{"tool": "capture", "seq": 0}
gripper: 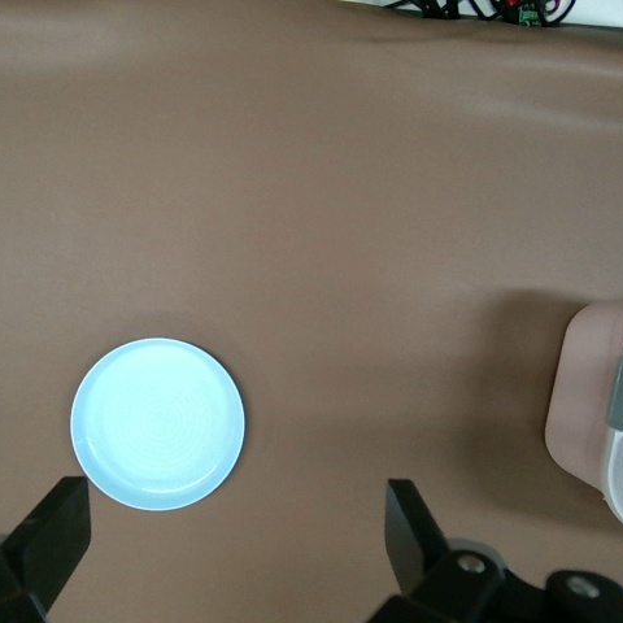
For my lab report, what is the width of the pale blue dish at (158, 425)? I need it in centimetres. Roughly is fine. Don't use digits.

nineteen centimetres

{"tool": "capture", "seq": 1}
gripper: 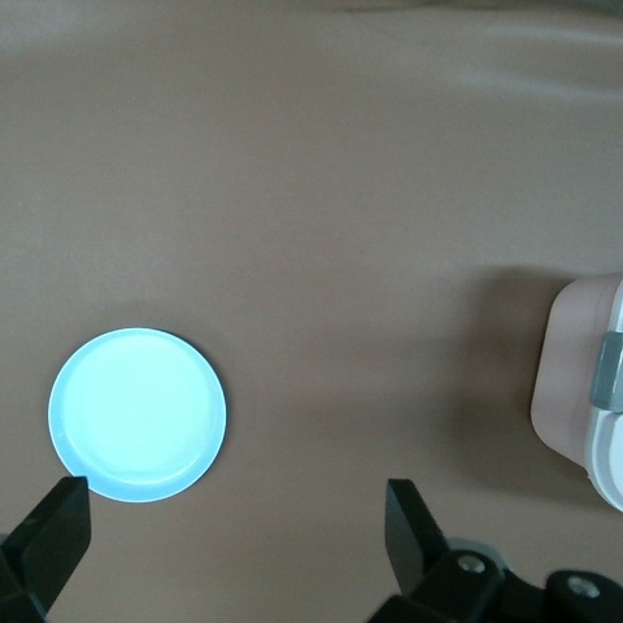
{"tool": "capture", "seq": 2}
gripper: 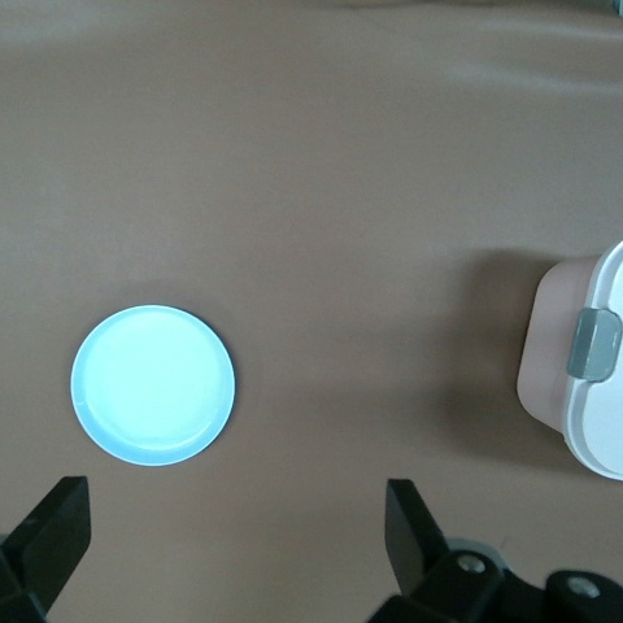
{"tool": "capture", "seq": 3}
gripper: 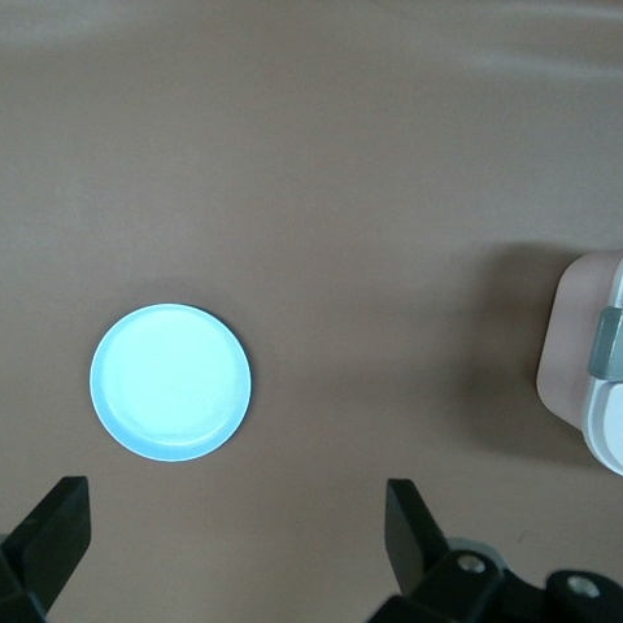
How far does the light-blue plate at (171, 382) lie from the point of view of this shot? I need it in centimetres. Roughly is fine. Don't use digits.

sixty centimetres

